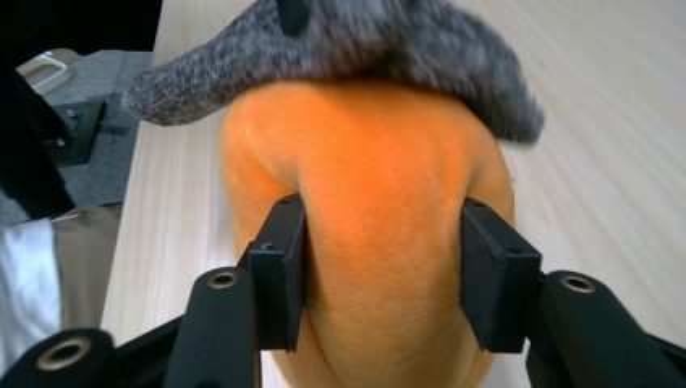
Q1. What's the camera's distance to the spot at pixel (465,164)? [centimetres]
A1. Roughly 9.4 centimetres.

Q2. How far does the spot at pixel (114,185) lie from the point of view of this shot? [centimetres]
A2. About 107.0 centimetres.

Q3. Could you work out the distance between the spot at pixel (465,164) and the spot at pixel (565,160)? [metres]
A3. Around 0.196 metres.

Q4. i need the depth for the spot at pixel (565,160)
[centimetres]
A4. Approximately 24.6 centimetres.

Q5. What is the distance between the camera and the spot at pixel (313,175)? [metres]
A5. Roughly 0.088 metres from the viewpoint.

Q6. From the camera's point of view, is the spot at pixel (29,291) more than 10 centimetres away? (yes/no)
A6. yes

